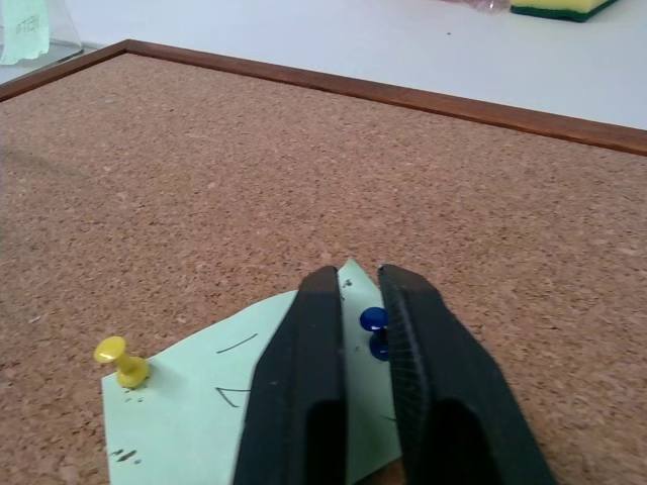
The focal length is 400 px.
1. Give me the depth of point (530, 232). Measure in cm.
12.7 cm
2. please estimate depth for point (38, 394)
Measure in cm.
9.6 cm
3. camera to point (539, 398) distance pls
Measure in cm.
8.8 cm
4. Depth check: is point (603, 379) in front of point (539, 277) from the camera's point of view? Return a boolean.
true
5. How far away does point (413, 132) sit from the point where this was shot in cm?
17.6 cm
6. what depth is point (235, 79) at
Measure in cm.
23.6 cm
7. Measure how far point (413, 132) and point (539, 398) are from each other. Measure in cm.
12.2 cm
